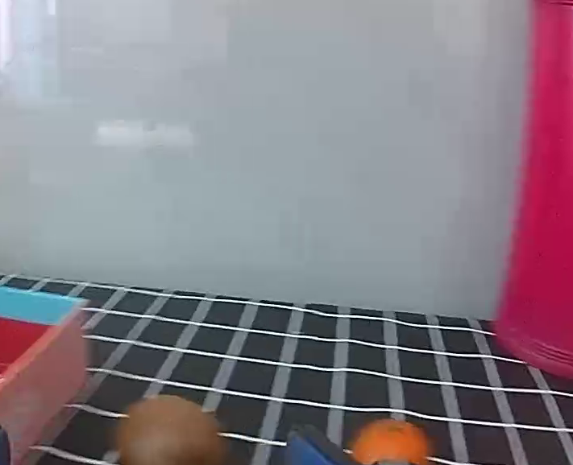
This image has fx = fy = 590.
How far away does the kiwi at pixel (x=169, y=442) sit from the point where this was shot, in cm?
25.5cm.

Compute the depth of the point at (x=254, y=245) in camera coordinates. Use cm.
Looks like 54.8cm.

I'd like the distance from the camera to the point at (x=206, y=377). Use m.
It's 0.387m away.

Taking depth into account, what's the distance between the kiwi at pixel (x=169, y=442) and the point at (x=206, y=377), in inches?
About 5.2in apart.

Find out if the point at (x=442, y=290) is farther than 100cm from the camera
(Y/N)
N

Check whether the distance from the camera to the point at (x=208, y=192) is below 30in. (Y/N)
Y

